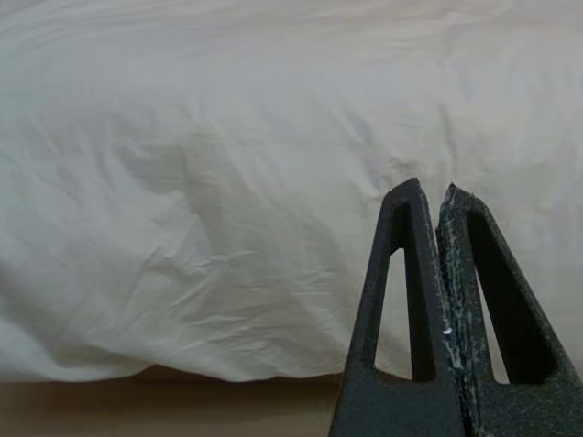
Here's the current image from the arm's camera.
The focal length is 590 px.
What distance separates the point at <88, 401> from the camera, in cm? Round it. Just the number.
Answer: 111
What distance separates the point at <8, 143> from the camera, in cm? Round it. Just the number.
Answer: 78
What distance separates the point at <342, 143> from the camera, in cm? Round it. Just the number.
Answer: 72
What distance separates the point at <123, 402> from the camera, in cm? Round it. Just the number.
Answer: 110
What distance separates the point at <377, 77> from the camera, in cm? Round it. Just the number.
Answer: 74
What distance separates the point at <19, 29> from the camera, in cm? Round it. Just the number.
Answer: 89
